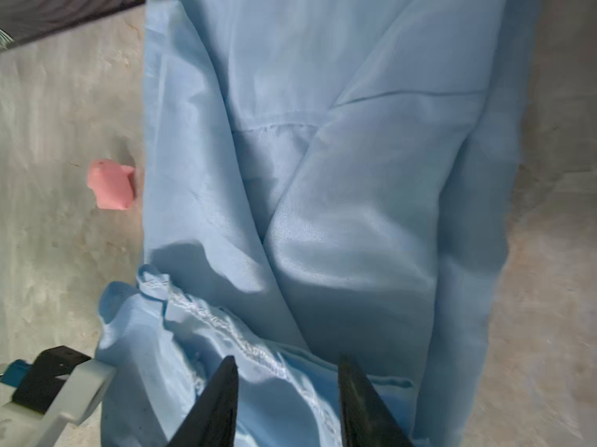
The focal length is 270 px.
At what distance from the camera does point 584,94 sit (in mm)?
118

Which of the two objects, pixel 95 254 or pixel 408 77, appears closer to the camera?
pixel 408 77

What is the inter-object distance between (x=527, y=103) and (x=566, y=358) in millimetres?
109

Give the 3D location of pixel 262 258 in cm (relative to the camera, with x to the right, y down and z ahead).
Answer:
(-2.2, 2.0, 15.9)

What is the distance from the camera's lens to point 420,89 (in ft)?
0.434

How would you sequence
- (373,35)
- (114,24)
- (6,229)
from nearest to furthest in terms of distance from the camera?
(373,35), (114,24), (6,229)

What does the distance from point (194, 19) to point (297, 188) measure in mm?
152

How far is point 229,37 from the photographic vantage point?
18.5cm

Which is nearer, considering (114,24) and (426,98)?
(426,98)

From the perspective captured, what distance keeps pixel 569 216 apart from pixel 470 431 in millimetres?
108

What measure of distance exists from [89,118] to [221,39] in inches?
7.53

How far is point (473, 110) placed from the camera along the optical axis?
13.0cm

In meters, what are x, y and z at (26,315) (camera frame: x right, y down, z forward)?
(-0.382, 0.121, 0.353)

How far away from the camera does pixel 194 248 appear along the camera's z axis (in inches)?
6.87

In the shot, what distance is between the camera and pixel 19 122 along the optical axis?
1.126 feet

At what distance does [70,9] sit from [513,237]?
438mm

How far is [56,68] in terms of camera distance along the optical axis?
298 mm

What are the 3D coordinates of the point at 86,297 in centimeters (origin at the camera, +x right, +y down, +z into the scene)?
(-24.0, 7.8, 28.7)

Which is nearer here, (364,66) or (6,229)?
(364,66)

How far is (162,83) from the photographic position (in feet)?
0.576

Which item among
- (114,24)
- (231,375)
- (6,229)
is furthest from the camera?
(6,229)

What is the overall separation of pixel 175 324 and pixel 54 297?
0.280 metres

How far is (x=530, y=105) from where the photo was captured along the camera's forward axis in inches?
4.93
